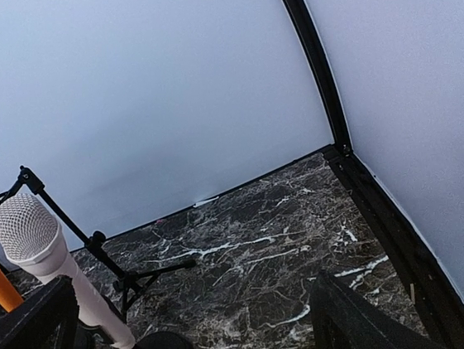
### gripper close to the tripod at column 128, row 280: should it move right or left to line up?
left

### Is 0.3m of forward travel too little to carry the fingertips to the point where they line up with the tripod at column 128, row 280? Answer yes or no.
no

